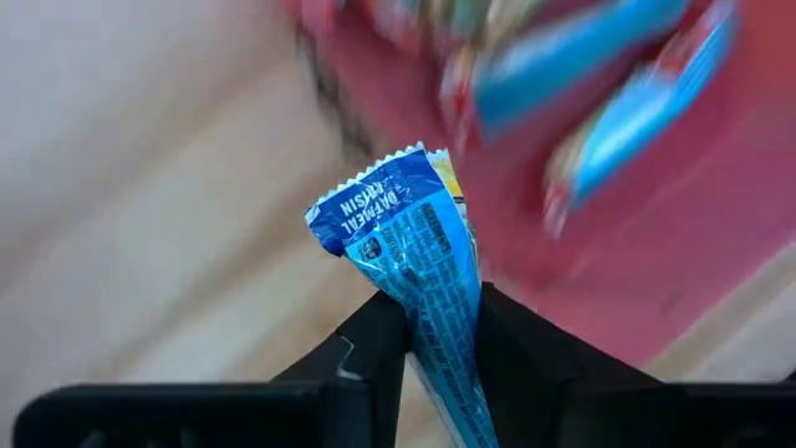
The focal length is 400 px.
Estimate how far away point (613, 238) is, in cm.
22.6
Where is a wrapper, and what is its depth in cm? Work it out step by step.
Location: (662, 91)
Edges: (618, 92), (657, 132)
Size in the image = √((657 − 618)² + (132 − 92)²) = 56 px
True size ≈ 2.6 cm
Depth = focal length × true size / size in the image = 400 × 2.6 / 56 = 18.6 cm
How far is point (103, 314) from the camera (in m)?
0.193
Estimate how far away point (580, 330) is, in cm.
24.1
